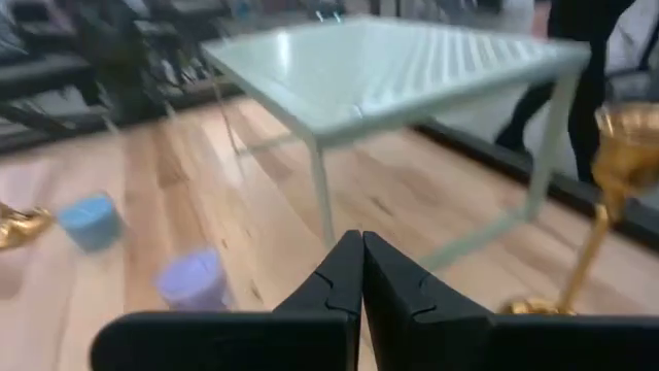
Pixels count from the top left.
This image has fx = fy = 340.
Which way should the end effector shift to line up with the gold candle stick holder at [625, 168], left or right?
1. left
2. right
2
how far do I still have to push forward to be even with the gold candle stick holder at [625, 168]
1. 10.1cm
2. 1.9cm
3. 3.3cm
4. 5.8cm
3
